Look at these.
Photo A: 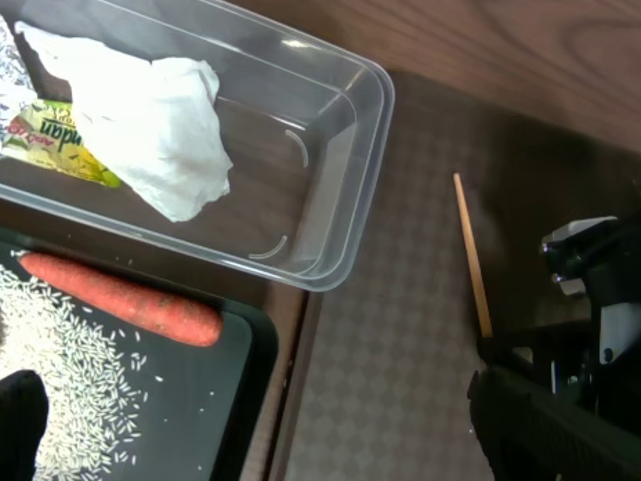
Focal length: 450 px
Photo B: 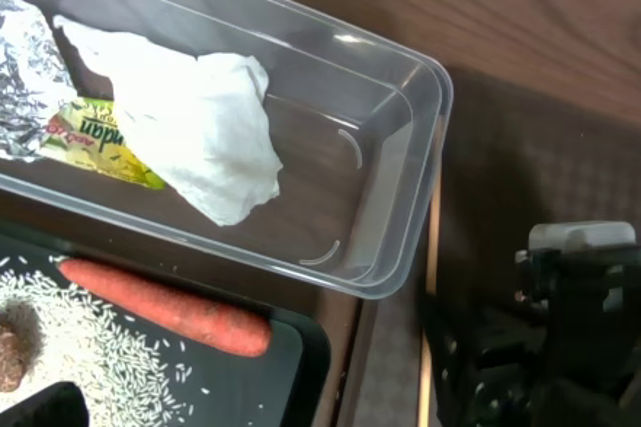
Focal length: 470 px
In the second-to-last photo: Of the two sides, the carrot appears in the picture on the left.
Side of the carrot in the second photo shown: left.
